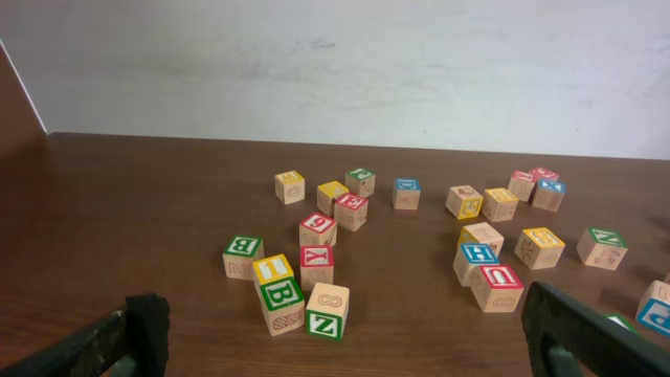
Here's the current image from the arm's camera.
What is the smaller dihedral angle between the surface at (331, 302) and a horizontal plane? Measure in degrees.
approx. 1 deg

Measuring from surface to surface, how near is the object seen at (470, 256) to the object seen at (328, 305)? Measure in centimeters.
approx. 12.2 centimetres

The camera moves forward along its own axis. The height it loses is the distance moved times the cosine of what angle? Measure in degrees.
approx. 60 deg

